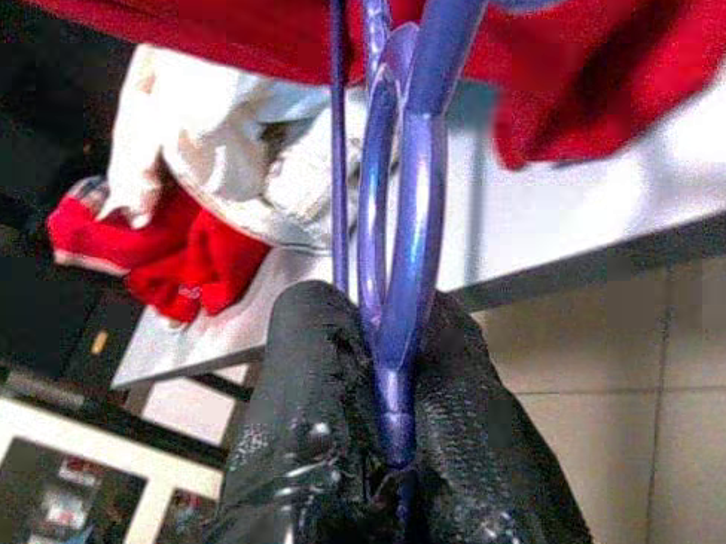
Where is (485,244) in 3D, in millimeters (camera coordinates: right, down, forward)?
(40, -9, 197)

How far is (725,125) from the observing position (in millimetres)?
139

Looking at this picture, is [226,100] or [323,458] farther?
[226,100]

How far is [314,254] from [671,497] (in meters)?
0.719

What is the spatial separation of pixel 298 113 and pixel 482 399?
0.286 m

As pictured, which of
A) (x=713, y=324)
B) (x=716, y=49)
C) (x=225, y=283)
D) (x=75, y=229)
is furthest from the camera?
(x=713, y=324)

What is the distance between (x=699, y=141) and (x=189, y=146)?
0.986 feet

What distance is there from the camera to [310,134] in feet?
1.022

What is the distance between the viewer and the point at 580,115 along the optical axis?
6.91 inches

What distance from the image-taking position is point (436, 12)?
0.061 meters

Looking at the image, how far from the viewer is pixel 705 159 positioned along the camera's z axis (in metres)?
0.140

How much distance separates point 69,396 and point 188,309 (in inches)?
16.86

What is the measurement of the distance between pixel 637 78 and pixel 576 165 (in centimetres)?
2.8

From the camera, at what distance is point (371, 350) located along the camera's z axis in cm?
7.3

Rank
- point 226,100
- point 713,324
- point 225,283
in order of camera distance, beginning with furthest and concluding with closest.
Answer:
point 713,324, point 225,283, point 226,100

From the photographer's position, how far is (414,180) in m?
0.062

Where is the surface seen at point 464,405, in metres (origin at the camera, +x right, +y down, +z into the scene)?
(0.011, 0.014, 0.065)

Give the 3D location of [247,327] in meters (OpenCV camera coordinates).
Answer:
(-0.080, 0.038, 0.409)

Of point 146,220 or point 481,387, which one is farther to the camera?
point 146,220

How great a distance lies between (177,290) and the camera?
0.573 metres

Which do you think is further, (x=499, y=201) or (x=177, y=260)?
(x=177, y=260)

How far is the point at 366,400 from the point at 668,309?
984 mm

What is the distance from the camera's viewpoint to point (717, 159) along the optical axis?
0.453 feet
